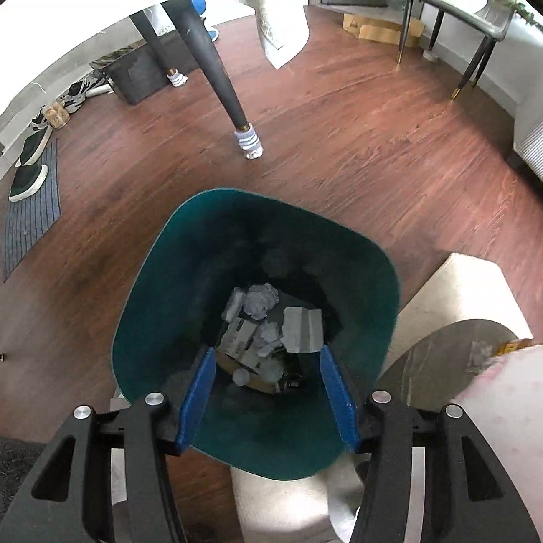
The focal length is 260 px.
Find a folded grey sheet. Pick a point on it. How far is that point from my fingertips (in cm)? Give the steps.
Where the fingertips would meet: pixel (269, 352), depth ≈ 12.9 cm
Folded grey sheet: pixel (302, 329), depth ≈ 41.8 cm
Forward = object depth − fingertip depth = 41.8 − 12.9 = 28.9 cm
Right of the fingertips ≈ 5.6 cm
Down from the fingertips ≈ 4.3 cm
Total distance = √(forward² + right² + down²) = √(28.9² + 5.6² + 4.3²) = 29.7 cm
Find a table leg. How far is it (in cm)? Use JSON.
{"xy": [222, 84], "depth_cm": 36.5}
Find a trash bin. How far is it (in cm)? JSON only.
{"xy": [255, 259], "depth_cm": 37.5}
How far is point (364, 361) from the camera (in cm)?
21.7
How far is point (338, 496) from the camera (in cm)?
27.2
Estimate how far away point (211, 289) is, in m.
0.376
